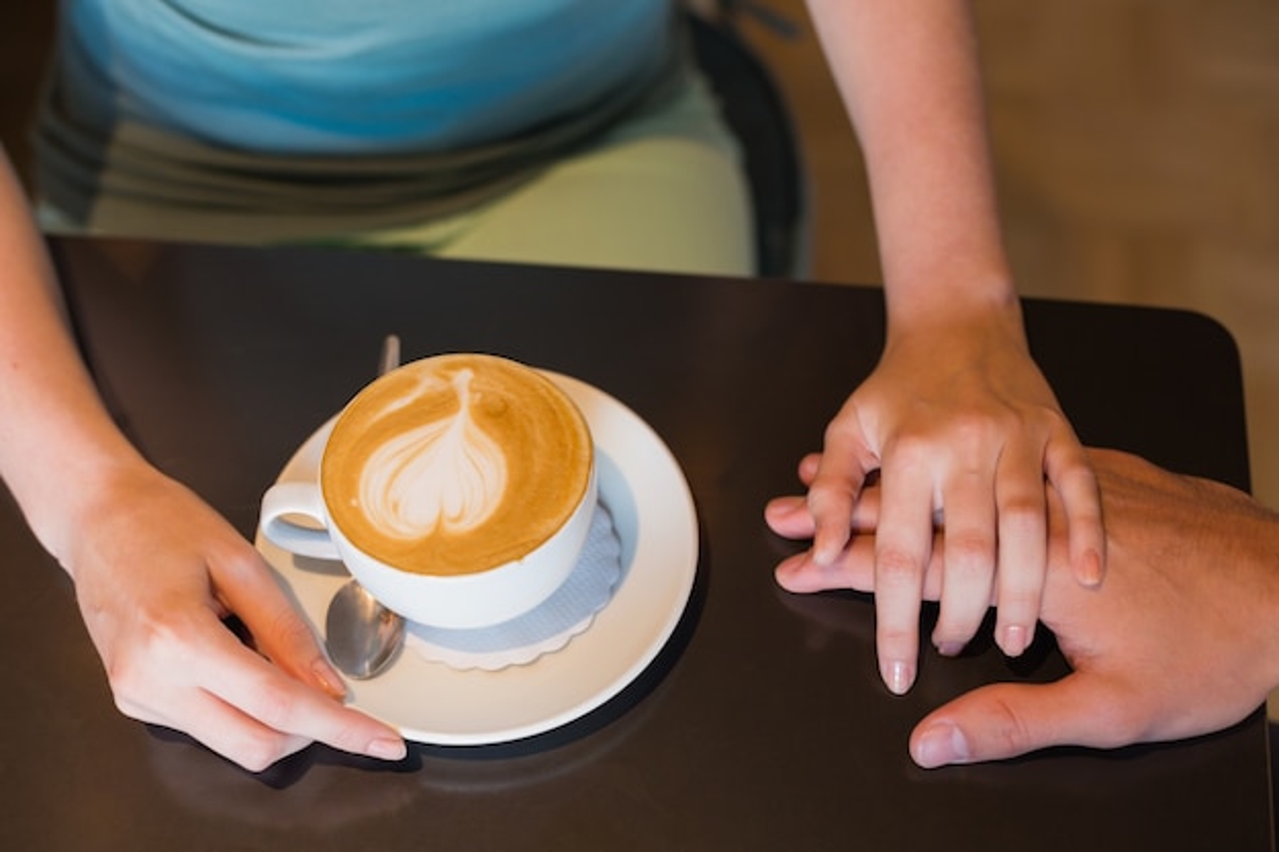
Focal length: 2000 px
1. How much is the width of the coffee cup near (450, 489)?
3.6 inches
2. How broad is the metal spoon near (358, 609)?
1.1 inches
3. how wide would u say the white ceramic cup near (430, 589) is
3.6 inches
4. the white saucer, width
5.4 inches
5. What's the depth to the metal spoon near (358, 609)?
27.8 inches
